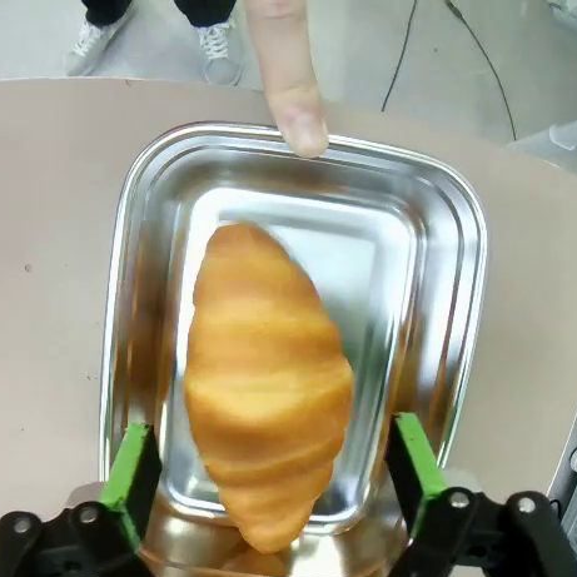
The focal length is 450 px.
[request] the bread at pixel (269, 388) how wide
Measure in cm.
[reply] About 6.3 cm, judging by the image.
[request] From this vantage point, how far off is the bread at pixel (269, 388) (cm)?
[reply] 15.4 cm from the camera.
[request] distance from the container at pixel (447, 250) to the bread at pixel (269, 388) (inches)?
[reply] They're about 3.4 in apart.
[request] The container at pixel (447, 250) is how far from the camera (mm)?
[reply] The container at pixel (447, 250) sits about 162 mm away.
